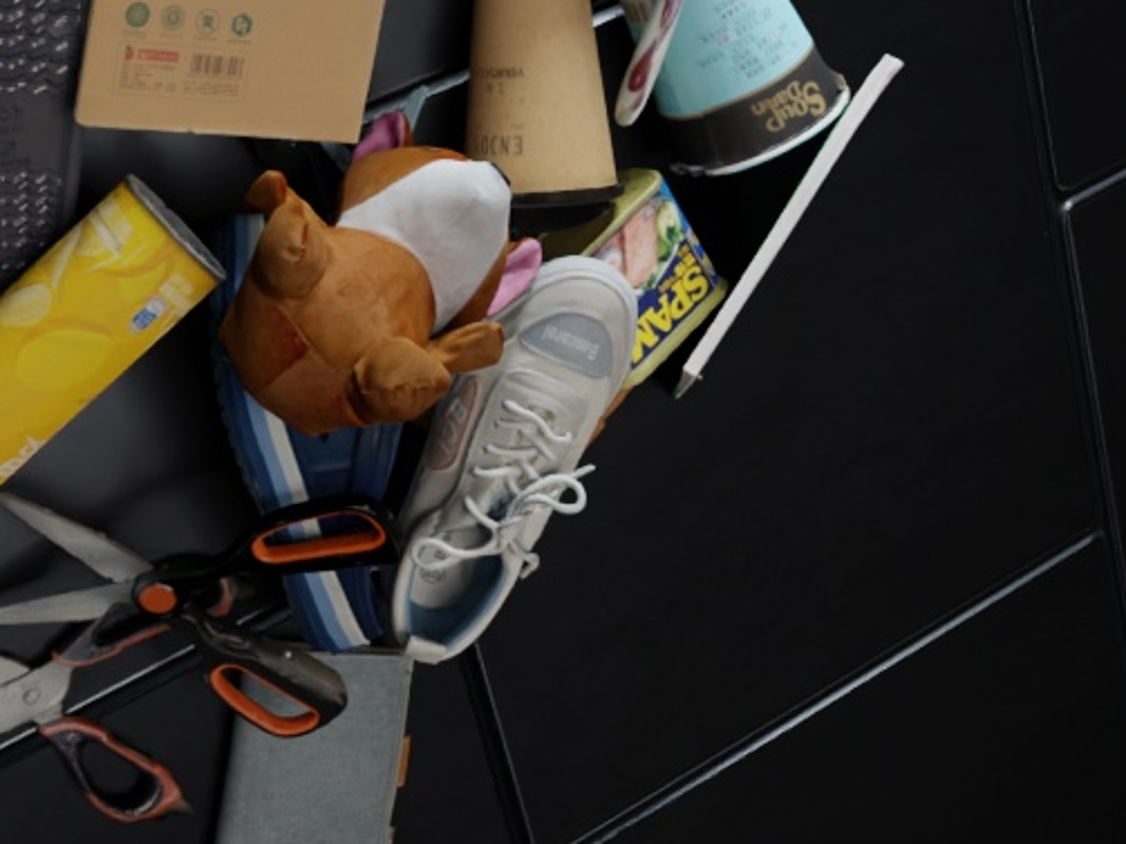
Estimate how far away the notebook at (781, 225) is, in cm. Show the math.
Edges: (895, 55), (675, 393)
Real size across the line of sight ≈ 23.3 cm
Size in pixels = sqrt((895 - 675)^2 + (393 - 55)^2) = 403 px
Focal length ≈ 2050 px
Distance from the camera = focal length * real size / size in pixels = 2050 * 23.3 / 403 = 118.5 cm
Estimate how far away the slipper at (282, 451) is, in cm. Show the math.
Edges: (232, 217), (388, 636)
Real size across the line of sight ≈ 23.3 cm
Size in pixels = sqrt((388 - 232)^2 + (636 - 217)^2) = 447 px
Distance from the camera = focal length * real size / size in pixels = 2050 * 23.3 / 447 = 106.9 cm
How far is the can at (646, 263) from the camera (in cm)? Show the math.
Edges: (622, 174), (705, 322)
Real size across the line of sight ≈ 9.5 cm
Size in pixels = sqrt((705 - 622)^2 + (322 - 174)^2) = 170 px
Distance from the camera = focal length * real size / size in pixels = 2050 * 9.5 / 170 = 114.6 cm
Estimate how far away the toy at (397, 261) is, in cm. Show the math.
Edges: (243, 275), (535, 275)
Real size across the line of sight ≈ 14.2 cm
Size in pixels = 535 - 243 = 292 px
Distance from the camera = focal length * real size / size in pixels = 2050 * 14.2 / 292 = 99.7 cm
